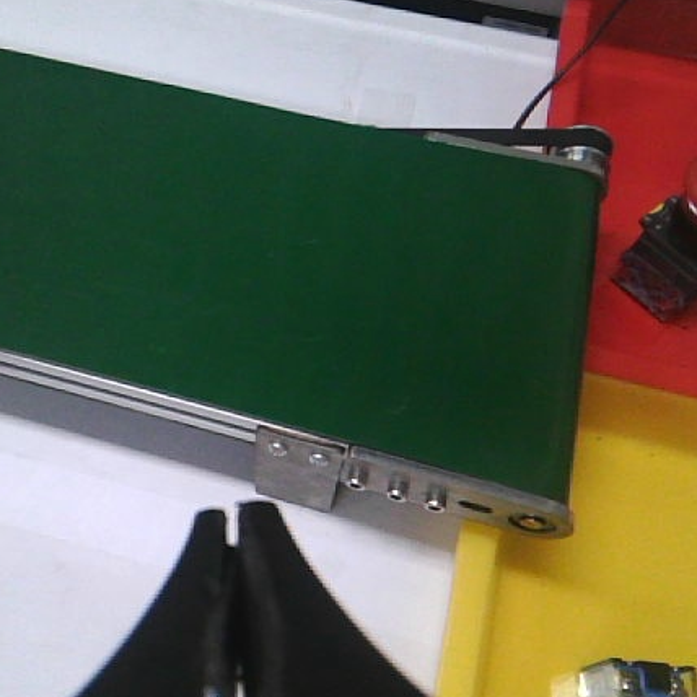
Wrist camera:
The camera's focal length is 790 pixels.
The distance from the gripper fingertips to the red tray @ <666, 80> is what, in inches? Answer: roughly 17.6 in
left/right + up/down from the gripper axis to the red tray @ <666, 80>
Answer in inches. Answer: It's 9.6 in right and 2.2 in up.
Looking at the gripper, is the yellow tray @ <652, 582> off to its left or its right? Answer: Right, that's it.
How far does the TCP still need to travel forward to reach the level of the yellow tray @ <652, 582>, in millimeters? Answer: The yellow tray @ <652, 582> is 170 mm ahead.
